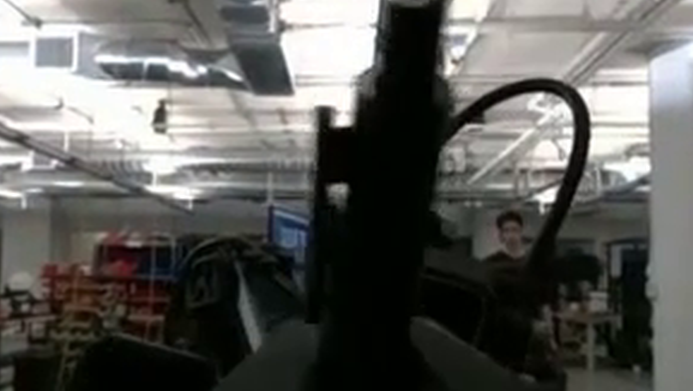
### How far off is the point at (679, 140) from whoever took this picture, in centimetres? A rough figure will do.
Roughly 433 centimetres.

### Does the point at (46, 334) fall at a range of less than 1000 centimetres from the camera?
Yes.

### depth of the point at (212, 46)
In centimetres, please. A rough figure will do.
Roughly 492 centimetres.

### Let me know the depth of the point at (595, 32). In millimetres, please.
Roughly 4336 millimetres.

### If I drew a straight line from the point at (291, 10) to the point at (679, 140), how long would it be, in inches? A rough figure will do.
Roughly 88 inches.

